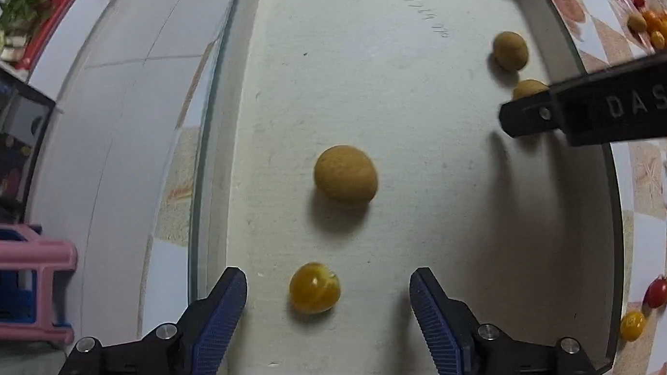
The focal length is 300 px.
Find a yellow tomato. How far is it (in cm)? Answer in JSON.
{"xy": [315, 288], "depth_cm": 11.8}
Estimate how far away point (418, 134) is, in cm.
14.6
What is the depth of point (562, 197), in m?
0.14
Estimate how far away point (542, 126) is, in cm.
11.0
